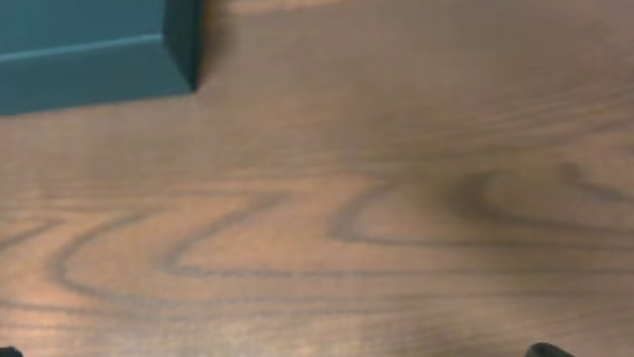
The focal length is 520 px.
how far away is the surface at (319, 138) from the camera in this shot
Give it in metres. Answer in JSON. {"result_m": 0.430}
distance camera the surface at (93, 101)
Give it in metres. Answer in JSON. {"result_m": 0.458}
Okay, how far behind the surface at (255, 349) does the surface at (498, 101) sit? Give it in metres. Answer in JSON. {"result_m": 0.058}
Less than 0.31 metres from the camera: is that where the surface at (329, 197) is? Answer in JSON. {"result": false}
